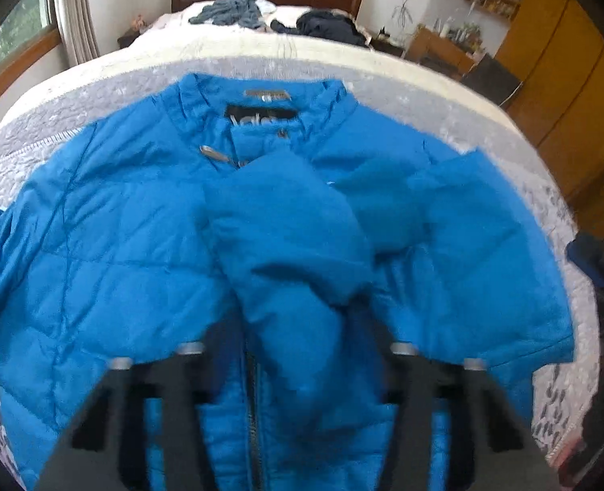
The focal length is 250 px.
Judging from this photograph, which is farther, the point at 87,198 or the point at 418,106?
the point at 418,106

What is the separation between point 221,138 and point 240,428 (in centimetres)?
21.0

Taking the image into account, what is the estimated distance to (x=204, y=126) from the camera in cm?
19.1

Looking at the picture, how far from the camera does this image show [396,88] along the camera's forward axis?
0.327m

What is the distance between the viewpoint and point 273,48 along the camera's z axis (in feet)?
1.090

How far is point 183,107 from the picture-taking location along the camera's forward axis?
19.3 cm

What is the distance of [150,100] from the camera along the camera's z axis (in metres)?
0.191

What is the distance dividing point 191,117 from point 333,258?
0.191 meters

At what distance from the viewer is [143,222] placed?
147 millimetres

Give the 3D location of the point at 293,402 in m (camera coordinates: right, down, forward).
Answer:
(-0.004, 0.072, 0.097)

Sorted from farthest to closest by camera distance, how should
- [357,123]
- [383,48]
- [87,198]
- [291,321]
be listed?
[383,48] → [357,123] → [87,198] → [291,321]

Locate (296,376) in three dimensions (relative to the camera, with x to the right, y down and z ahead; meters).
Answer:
(-0.002, 0.056, 0.095)

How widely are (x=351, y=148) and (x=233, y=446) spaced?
231 millimetres

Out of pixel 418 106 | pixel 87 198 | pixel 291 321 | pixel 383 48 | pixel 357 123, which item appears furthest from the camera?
pixel 383 48

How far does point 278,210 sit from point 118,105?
0.992ft

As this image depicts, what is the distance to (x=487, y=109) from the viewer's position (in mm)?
441

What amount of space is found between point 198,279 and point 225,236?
42 mm

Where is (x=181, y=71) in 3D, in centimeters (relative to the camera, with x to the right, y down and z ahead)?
(-17.6, -25.4, 26.3)

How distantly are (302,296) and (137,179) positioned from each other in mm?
161

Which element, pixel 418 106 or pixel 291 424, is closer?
pixel 291 424

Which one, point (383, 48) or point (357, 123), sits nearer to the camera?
point (357, 123)

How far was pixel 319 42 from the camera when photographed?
38.9 cm

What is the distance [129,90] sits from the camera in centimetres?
23.3
